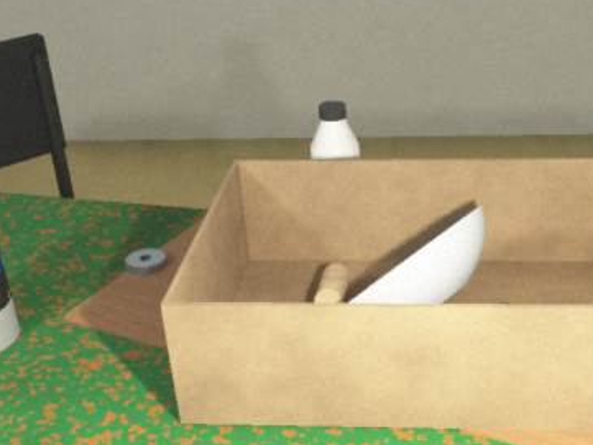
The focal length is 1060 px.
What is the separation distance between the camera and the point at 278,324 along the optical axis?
860mm

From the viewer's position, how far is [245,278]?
3.747 feet

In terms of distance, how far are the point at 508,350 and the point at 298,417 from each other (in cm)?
19.1

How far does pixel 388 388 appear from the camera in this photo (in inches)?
34.34

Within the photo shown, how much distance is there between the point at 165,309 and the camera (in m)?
0.870

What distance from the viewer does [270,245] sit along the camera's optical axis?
1.167 m

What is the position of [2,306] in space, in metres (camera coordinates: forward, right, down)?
(1.052, -0.285, 0.082)

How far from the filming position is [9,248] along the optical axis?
1.263 meters

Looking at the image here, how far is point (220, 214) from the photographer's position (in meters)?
1.052

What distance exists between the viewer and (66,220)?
4.332 ft

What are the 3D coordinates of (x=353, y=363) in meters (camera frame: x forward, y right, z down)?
(0.866, 0.047, 0.116)

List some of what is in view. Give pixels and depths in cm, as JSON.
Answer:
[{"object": "gear", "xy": [147, 261], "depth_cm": 117.7}, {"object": "cylinder", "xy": [332, 284], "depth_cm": 103.1}, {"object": "bowl", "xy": [432, 266], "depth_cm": 91.0}]

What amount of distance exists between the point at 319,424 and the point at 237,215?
297 millimetres
